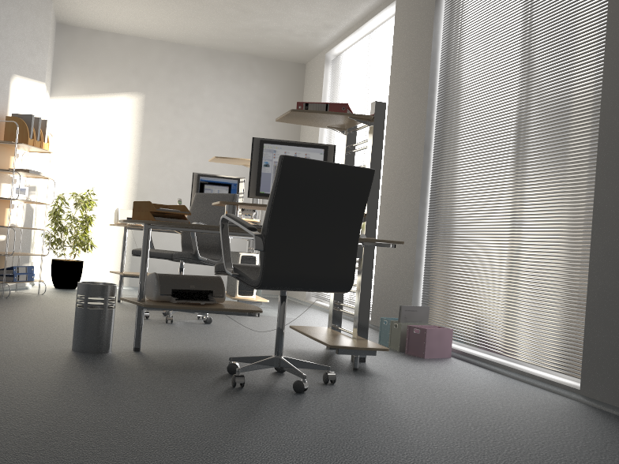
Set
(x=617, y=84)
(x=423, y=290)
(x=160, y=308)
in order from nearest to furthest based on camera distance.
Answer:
(x=617, y=84)
(x=160, y=308)
(x=423, y=290)

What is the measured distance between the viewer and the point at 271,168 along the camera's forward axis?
4.32 metres

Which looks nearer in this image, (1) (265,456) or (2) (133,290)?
(1) (265,456)

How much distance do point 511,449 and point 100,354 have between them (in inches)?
87.2

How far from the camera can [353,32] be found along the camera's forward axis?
7.30 metres

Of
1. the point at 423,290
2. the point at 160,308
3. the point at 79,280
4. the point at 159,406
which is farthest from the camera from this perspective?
the point at 79,280

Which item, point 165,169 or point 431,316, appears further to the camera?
point 165,169

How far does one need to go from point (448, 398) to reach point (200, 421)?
130cm

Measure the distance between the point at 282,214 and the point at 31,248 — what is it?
5092 mm

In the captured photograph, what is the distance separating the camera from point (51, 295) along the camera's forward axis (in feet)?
22.1

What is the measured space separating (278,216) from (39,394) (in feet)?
3.94

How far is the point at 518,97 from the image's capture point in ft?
14.4

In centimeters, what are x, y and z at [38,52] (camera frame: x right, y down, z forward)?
(-274, -182, 711)

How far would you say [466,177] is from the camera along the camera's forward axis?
4.93 meters

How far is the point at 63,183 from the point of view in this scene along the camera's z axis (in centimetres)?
809

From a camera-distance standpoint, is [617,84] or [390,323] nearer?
[617,84]

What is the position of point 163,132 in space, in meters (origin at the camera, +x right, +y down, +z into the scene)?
(-1.75, -1.20, 8.41)

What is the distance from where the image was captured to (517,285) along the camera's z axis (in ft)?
13.9

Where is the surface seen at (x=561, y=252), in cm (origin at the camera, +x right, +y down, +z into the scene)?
(139, 12, 385)

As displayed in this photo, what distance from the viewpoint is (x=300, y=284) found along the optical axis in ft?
10.4

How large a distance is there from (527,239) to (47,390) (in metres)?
2.77

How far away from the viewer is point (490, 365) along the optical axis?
168 inches

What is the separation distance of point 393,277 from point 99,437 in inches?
151
